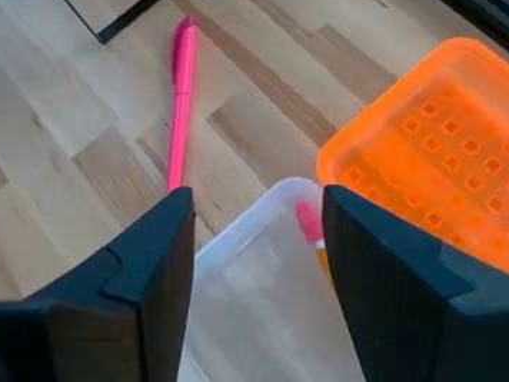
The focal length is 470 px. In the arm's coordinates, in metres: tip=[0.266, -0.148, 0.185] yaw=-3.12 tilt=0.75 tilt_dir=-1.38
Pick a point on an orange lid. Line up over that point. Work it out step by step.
Orange lid: at (485, 196)
Spot straight below the gripper: (289, 270)
Error right in the picture ~ 0.123 m
Error up in the picture ~ 0.042 m
Picture right, in the arm's axes = (cos(yaw), sin(yaw)) = (cos(-3.12), sin(-3.12)) = (-1.000, -0.022)
Picture up, in the arm's axes = (-sin(yaw), cos(yaw)) = (0.022, -1.000)
Move = error right * picture right + error up * picture up = 0.123 * (-1.000, -0.022) + 0.042 * (0.022, -1.000) = (-0.122, -0.045) m
Target = tip + move = (0.266, -0.148) + (-0.122, -0.045) = (0.144, -0.193) m
Distance to move = sqrt((-0.122)**2 + (-0.045)**2) = 0.130 m
Lined up to begin with (within 0.02 m)? 0.130 >= 0.02, so no
